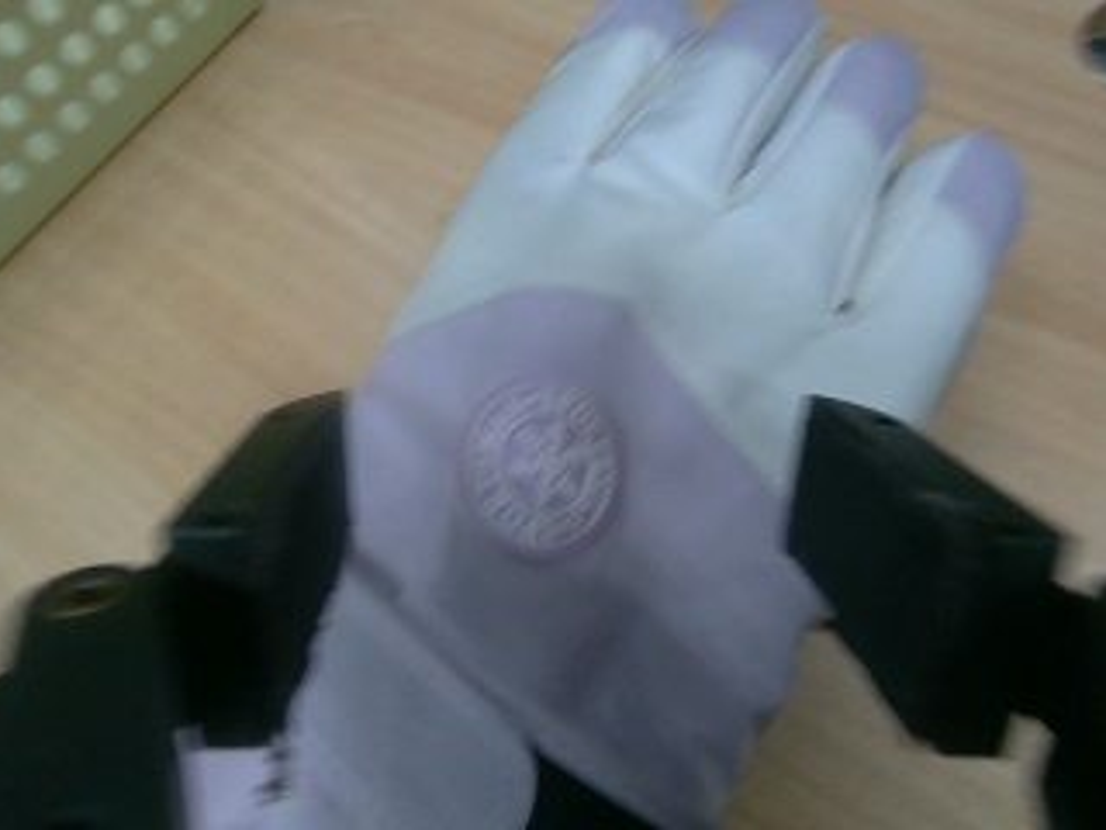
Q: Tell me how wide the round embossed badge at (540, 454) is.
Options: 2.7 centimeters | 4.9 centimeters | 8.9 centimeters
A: 2.7 centimeters
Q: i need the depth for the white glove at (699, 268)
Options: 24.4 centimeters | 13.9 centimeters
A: 13.9 centimeters
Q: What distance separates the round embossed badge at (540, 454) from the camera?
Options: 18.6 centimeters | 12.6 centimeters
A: 12.6 centimeters
